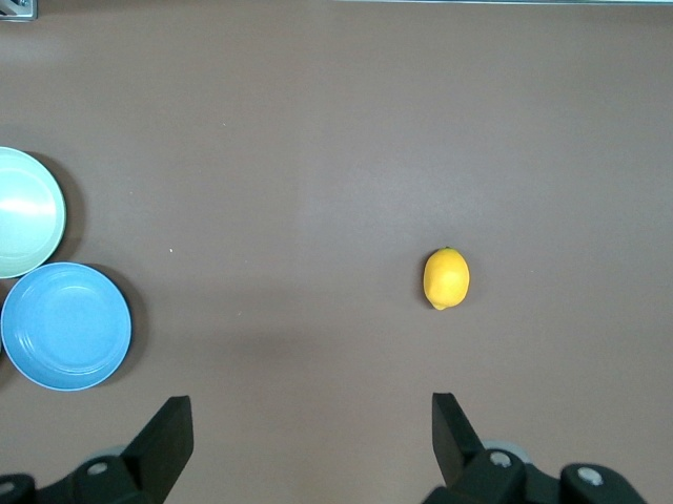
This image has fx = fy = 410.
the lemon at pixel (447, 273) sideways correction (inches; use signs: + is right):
7
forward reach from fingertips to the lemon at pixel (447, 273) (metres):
0.41
